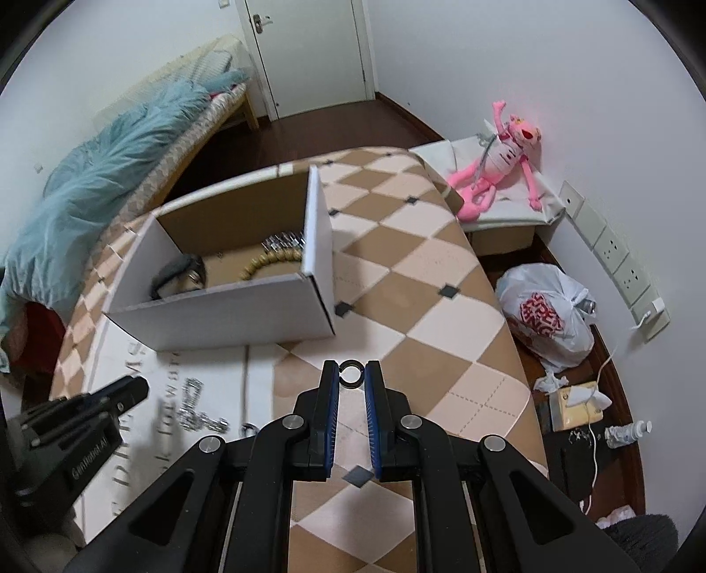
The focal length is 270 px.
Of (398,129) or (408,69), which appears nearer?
(408,69)

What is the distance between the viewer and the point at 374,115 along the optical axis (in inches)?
64.13

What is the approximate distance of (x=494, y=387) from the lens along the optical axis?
0.15 metres

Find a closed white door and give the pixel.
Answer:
(309, 53)

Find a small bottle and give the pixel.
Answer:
(627, 432)

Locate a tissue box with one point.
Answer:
(576, 411)

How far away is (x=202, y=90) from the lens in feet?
3.10

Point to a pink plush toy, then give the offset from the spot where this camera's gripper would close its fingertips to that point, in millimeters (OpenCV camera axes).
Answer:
[499, 159], offset (412, -428, 474)

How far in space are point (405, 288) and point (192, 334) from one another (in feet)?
0.55

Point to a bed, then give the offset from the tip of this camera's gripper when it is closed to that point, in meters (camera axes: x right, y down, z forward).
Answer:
(194,128), offset (-0.652, -0.751, 0.698)

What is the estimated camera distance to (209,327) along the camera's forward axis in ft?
0.56

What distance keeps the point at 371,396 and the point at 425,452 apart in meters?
0.03

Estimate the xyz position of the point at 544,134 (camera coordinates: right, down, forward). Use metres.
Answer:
(0.521, -0.445, 0.490)

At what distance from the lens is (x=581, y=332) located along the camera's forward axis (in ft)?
1.46

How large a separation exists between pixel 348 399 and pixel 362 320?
0.06 meters

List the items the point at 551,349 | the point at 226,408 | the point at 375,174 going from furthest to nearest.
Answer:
the point at 551,349 > the point at 375,174 > the point at 226,408

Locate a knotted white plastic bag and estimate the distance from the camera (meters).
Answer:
(547, 313), 0.445 meters

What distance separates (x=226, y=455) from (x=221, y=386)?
0.14m

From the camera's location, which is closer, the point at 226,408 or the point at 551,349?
the point at 226,408

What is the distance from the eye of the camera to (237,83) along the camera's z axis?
128.5 cm

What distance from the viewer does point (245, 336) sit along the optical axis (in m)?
0.18

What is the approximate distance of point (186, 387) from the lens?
183 millimetres

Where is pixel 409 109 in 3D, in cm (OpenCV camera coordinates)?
(37.0, -121.4, 139.4)
